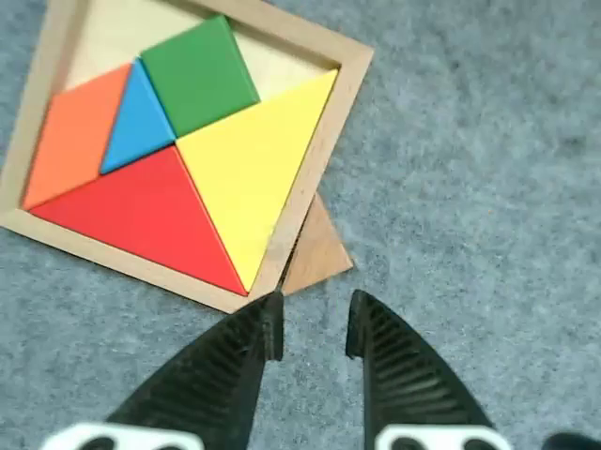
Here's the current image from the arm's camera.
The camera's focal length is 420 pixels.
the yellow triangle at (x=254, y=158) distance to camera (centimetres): 16.7
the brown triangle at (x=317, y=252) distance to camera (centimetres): 17.3
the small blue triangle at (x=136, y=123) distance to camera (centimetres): 16.6
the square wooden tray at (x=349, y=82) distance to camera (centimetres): 16.2
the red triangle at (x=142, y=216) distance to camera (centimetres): 17.3
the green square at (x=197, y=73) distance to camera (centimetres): 16.2
